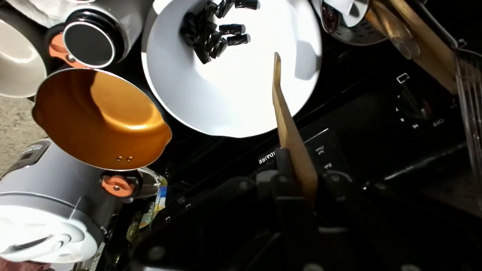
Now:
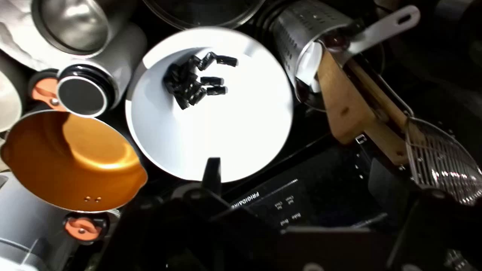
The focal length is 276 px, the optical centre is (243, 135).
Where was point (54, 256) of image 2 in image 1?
[98, 213]
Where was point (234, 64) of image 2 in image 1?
[255, 6]
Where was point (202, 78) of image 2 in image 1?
[220, 26]
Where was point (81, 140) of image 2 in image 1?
[109, 102]
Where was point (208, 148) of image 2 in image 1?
[233, 103]
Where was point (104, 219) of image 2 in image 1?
[136, 176]
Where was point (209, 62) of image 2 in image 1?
[227, 6]
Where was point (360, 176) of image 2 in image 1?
[401, 119]
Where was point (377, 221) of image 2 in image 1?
[420, 167]
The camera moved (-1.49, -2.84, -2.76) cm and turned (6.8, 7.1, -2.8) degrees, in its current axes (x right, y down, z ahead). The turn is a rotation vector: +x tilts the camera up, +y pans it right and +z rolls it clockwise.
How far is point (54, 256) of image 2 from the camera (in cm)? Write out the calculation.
In image 1: (98, 213)
Lens distortion: small
Without the rotation = (98, 213) rotated by (-6.8, -7.1, 2.8) degrees = (38, 249)
Parallax in x = 38 - 54 = -16 px
Pixels from centre = 38 - 243 = -205 px
Depth = (focal length * move right - pixels from centre * move ahead) / parallax = (276 * (-1.49) - (-205) * (-2.76)) / (-16) = (-411.24 - 565.8) / (-16) = -977.04 / (-16) = 61.1 cm
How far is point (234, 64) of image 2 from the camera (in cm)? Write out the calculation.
In image 1: (255, 6)
Lens distortion: small
Without the rotation = (255, 6) rotated by (-6.8, -7.1, 2.8) degrees = (226, 44)
Parallax in y = 44 - 64 = -20 px
Pixels from centre = 44 - 135 = -91 px
Depth = (focal length * move down - pixels from centre * move ahead) / parallax = (276 * (-2.84) - (-91) * (-2.76)) / (-20) = (-783.84 - 251.16) / (-20) = -1035 / (-20) = 51.8 cm
